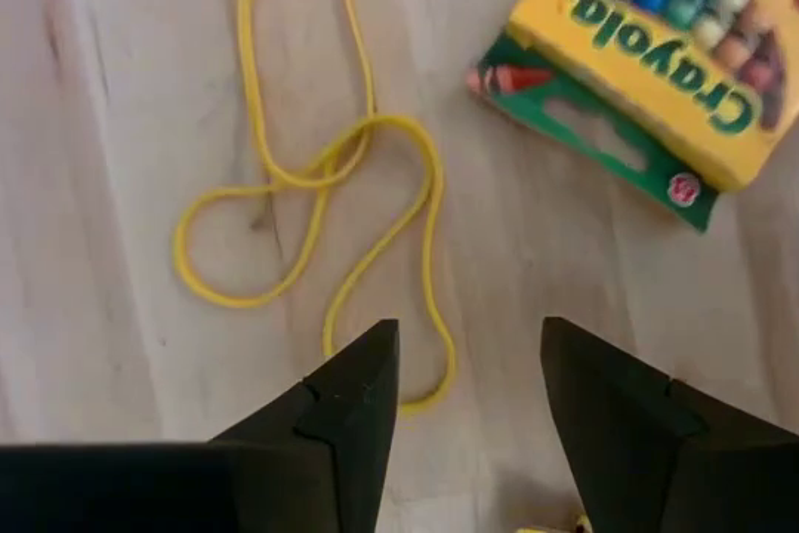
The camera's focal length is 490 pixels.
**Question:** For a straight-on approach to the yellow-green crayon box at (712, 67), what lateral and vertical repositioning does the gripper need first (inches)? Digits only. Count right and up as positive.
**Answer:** [2.1, 2.4]

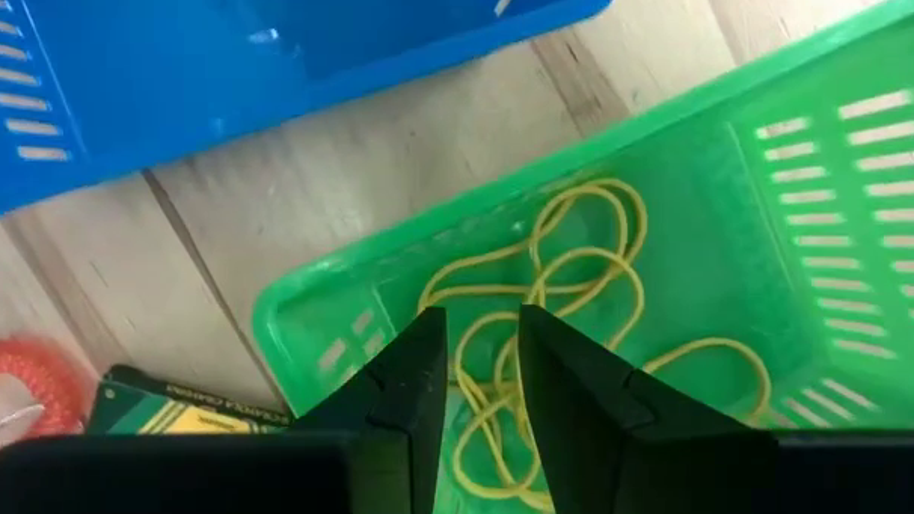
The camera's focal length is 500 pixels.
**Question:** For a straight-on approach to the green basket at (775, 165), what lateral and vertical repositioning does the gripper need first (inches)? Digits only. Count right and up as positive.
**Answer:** [3.4, 1.1]

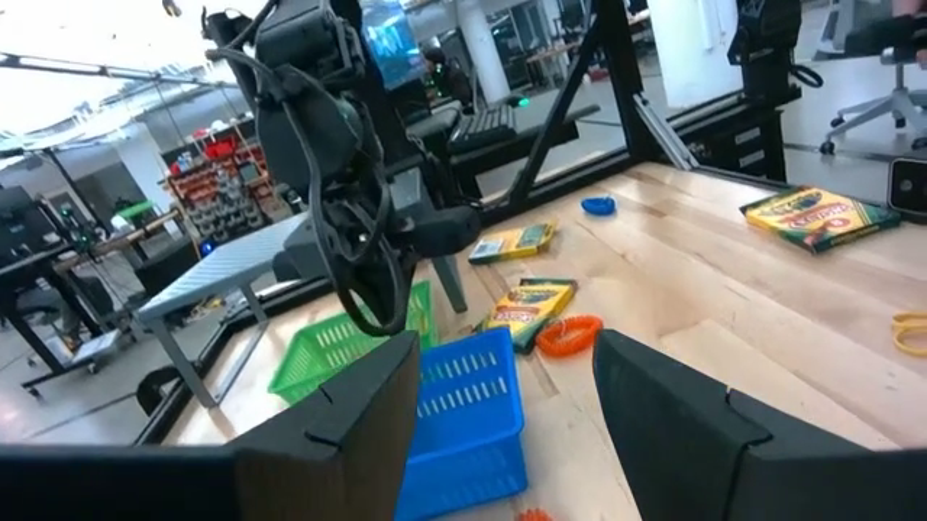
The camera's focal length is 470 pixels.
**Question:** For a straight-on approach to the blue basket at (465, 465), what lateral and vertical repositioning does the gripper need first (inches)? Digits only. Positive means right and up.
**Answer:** [-0.5, -5.6]

